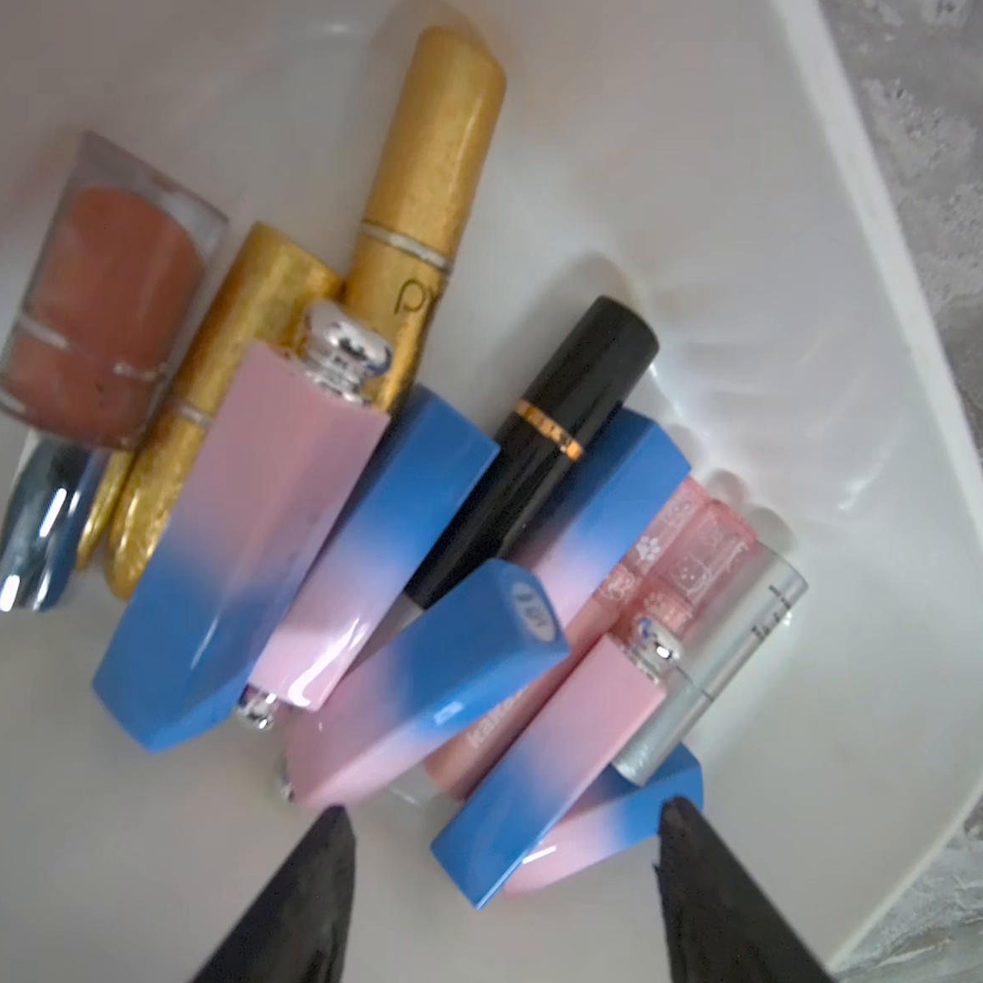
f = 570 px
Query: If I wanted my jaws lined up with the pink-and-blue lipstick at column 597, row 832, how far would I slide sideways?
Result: Right 2.7 cm
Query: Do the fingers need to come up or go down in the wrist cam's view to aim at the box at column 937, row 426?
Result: Up
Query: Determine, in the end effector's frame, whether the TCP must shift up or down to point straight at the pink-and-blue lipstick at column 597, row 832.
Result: Down
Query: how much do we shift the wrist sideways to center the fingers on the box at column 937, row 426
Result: Right 7.8 cm
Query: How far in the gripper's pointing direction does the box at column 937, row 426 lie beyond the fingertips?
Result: 3.5 cm
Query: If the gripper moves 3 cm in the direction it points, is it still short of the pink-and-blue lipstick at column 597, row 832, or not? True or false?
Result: True
